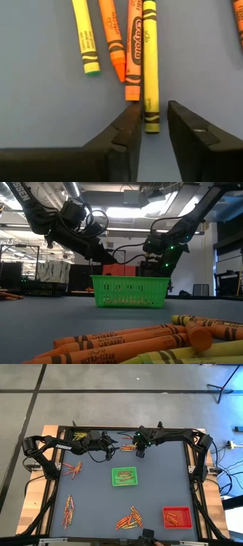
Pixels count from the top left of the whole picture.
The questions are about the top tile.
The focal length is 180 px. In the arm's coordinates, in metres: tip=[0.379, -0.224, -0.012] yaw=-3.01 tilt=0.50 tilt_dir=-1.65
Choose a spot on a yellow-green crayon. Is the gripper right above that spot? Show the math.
Yellow-green crayon: at (149, 59)
Spot straight below the gripper: (152, 111)
Error right in the picture: about -0.005 m
Error up in the picture: about 0.027 m
Picture right, in the arm's axes = (cos(yaw), sin(yaw)) = (cos(-3.01), sin(-3.01)) = (-0.991, -0.131)
Picture up, in the arm's axes = (-sin(yaw), cos(yaw)) = (0.131, -0.991)
Move = error right * picture right + error up * picture up = -0.005 * (-0.991, -0.131) + 0.027 * (0.131, -0.991) = (0.008, -0.026) m
Target = tip + move = (0.379, -0.224) + (0.008, -0.026) = (0.387, -0.250) m
Distance to move = sqrt(0.008^2 + (-0.026)^2) = 0.027 m
Lined up (within 0.02 m)? 0.027 >= 0.02, so no
